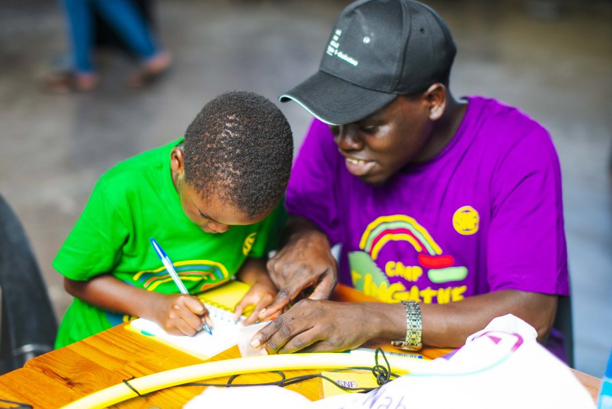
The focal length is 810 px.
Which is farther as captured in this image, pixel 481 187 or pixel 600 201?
pixel 600 201

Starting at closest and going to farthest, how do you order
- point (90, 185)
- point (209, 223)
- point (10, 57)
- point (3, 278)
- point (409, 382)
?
point (409, 382) < point (209, 223) < point (3, 278) < point (90, 185) < point (10, 57)

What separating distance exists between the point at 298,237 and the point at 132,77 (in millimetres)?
4619

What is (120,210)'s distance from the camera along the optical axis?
5.06 ft

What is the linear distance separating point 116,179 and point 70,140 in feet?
11.1

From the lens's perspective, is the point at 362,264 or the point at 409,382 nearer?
the point at 409,382

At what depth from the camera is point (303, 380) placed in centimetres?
132

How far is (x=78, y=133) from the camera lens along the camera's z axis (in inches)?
192

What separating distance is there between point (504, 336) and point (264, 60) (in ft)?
18.7

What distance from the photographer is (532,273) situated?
157 centimetres

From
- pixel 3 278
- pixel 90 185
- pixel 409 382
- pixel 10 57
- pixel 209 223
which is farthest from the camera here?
pixel 10 57

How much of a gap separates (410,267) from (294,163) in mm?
449

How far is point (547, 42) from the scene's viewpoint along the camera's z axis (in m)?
7.84

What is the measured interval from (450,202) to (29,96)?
14.4 feet

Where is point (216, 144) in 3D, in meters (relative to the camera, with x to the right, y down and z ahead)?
(-0.16, -0.10, 1.41)

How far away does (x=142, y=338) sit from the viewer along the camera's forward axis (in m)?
1.42

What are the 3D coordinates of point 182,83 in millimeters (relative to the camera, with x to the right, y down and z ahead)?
(-911, -888, 5933)

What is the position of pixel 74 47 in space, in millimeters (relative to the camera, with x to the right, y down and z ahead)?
(-1633, -1109, 5670)

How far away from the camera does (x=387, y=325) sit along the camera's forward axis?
1.46 meters

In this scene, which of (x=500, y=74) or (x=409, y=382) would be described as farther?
(x=500, y=74)

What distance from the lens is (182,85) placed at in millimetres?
5887

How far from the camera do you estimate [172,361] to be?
1.36 metres

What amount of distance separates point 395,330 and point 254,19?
696cm
